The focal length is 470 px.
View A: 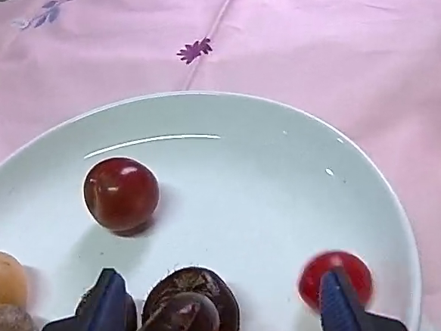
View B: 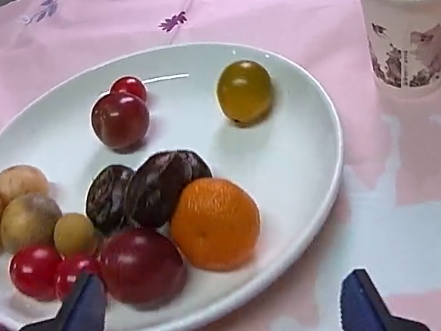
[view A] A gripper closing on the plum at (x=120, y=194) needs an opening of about forty-one millimetres.
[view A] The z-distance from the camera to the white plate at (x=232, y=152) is two hundred seventy-six millimetres.
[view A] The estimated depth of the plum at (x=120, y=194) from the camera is two hundred thirty-six millimetres.
